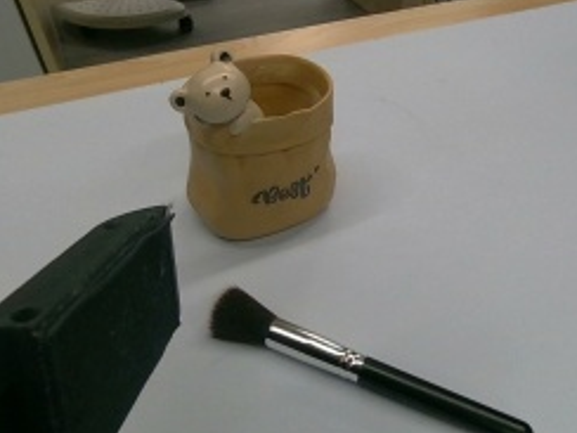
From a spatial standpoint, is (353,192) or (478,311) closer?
(478,311)

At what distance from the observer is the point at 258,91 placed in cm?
29.5

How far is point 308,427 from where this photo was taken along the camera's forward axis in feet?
0.695

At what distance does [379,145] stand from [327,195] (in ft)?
0.264

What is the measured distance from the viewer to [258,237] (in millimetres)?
287

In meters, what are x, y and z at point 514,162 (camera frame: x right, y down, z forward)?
(0.153, -0.037, 0.332)

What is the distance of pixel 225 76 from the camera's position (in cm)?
22.5

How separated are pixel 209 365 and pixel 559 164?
25.8 cm

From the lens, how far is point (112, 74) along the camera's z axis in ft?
1.561

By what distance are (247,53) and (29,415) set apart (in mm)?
470

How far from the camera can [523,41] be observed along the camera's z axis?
1.531 feet

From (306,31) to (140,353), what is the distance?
498 mm

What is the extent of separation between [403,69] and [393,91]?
39 millimetres

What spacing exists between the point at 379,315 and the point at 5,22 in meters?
1.346

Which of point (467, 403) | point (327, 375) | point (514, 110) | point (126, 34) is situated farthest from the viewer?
point (126, 34)

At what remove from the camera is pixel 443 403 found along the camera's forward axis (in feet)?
0.676

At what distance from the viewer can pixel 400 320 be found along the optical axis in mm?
246

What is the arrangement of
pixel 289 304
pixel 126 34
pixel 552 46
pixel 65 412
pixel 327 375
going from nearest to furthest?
1. pixel 65 412
2. pixel 327 375
3. pixel 289 304
4. pixel 552 46
5. pixel 126 34

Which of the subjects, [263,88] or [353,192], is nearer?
[263,88]

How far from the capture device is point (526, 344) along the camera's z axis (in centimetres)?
23.2

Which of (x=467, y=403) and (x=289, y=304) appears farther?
(x=289, y=304)

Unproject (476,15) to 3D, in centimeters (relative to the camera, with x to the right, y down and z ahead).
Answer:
(21.6, -23.1, 55.9)

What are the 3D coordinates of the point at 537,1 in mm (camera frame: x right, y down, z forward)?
(306, -265, 588)
